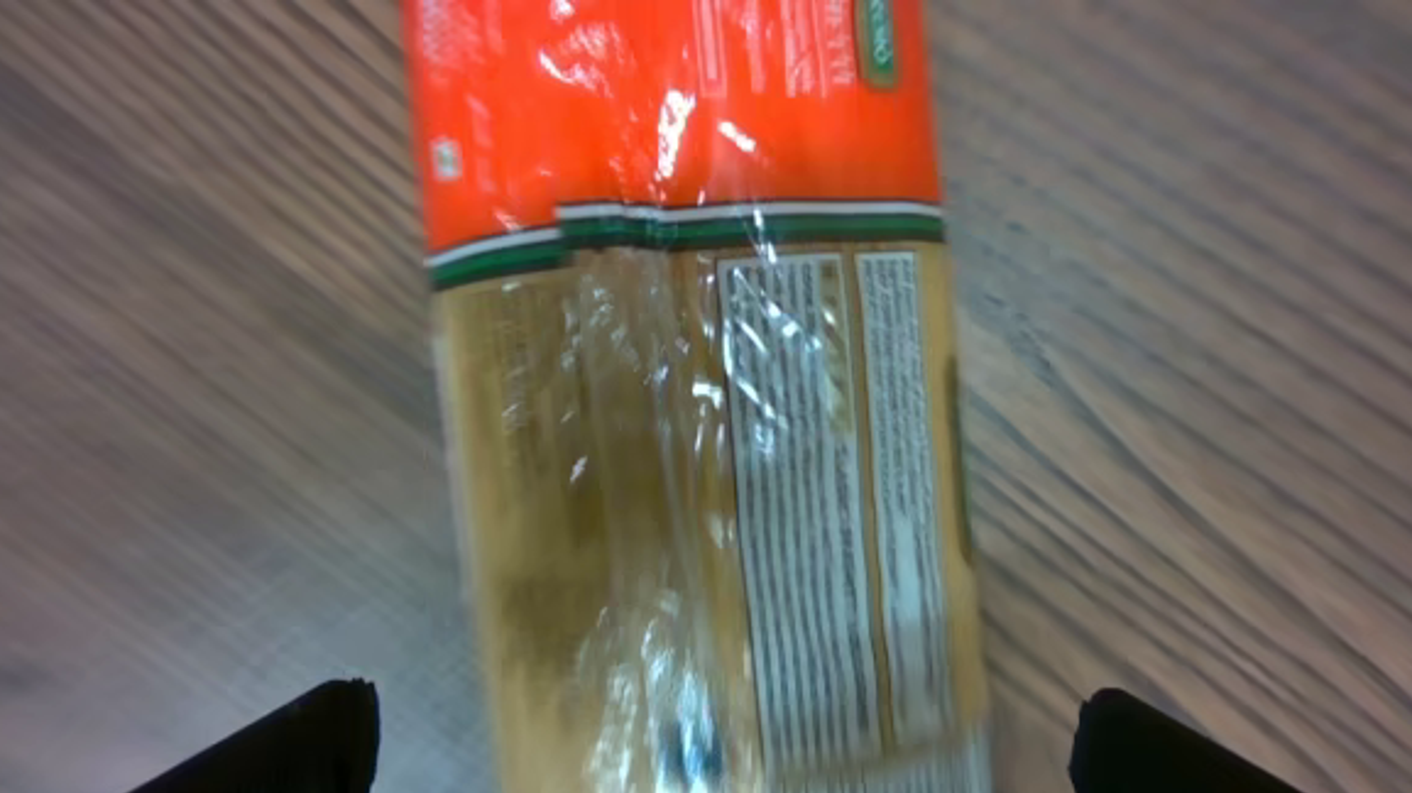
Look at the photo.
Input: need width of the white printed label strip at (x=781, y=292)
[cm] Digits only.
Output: 1.7
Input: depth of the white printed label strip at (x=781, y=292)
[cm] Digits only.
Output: 11.2
